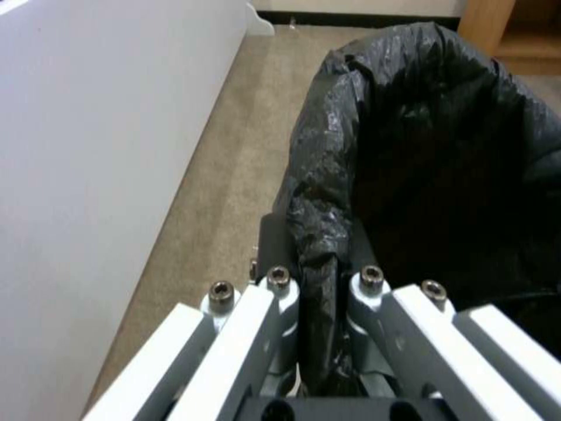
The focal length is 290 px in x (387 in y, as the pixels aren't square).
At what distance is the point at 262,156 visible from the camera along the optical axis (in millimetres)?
848

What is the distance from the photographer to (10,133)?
1.059 feet

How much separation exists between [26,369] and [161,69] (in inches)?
18.83

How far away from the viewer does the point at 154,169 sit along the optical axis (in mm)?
626

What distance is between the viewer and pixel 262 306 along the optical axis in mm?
83

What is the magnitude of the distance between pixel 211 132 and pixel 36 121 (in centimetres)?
57.8

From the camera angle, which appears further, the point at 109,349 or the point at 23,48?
the point at 109,349

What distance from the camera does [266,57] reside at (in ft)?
4.028

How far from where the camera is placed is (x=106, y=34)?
18.13 inches

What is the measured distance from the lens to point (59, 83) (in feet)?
1.253

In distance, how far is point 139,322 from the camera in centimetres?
55.5

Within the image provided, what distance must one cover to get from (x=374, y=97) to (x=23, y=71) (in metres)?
0.409

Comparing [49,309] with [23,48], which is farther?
[49,309]

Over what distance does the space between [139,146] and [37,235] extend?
243 mm

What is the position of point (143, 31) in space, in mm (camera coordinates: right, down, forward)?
(-273, -264, 559)

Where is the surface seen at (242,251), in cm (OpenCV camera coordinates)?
(-8.8, 7.2, 65.5)

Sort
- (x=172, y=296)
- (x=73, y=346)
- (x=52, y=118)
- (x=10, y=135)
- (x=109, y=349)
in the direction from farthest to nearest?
(x=172, y=296), (x=109, y=349), (x=73, y=346), (x=52, y=118), (x=10, y=135)

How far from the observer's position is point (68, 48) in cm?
39.1

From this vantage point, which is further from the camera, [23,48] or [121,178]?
[121,178]

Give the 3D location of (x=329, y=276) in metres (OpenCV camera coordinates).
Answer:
(0.017, 0.017, 0.098)

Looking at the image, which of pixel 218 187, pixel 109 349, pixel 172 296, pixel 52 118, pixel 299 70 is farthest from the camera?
pixel 299 70

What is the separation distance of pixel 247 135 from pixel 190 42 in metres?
0.256

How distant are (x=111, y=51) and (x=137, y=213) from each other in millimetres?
229
